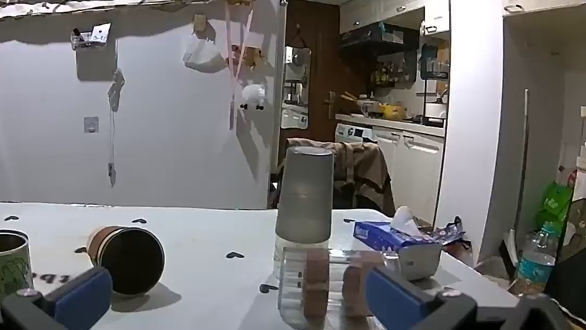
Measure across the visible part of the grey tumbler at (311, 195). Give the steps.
True size ≈ 6.5 cm
Endpoints: (280, 194), (332, 197)
Size in pixels = √((332 - 280)² + (197 - 194)²) = 52 px
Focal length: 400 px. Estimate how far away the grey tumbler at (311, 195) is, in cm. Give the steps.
Distance from the camera = focal length · true size / size in pixels = 400 · 6.5 / 52 = 50.0 cm
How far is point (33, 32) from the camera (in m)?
1.21
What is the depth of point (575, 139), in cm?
146.7
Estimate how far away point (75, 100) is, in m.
1.29
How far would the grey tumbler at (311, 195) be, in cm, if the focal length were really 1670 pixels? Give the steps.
Distance from the camera = focal length · true size / size in pixels = 1670 · 6.5 / 52 = 208.8 cm
